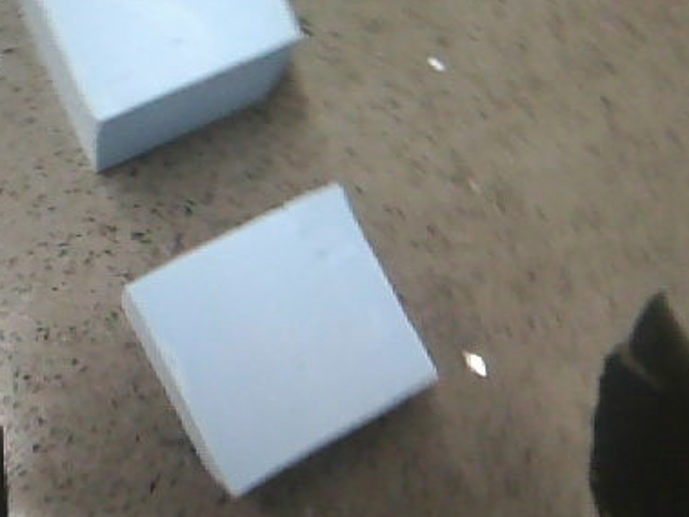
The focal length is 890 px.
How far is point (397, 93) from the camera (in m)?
0.306
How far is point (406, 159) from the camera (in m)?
0.302
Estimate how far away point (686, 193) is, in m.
0.319
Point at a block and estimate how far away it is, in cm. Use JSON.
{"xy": [277, 337], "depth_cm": 22.2}
